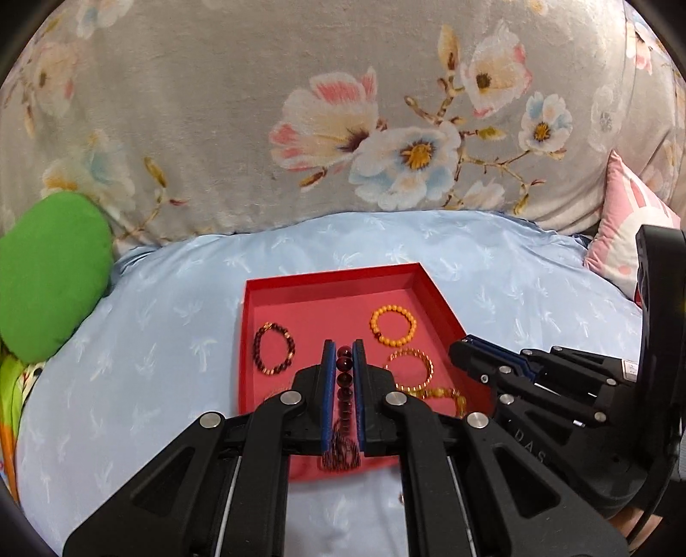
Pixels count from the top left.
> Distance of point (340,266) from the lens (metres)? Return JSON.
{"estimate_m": 0.40}
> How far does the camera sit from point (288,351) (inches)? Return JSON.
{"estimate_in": 12}
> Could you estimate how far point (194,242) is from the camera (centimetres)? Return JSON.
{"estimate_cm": 43}
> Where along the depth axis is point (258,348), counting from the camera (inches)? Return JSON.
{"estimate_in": 12}
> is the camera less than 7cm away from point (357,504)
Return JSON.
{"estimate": false}
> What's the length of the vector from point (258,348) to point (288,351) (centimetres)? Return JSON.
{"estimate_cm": 4}
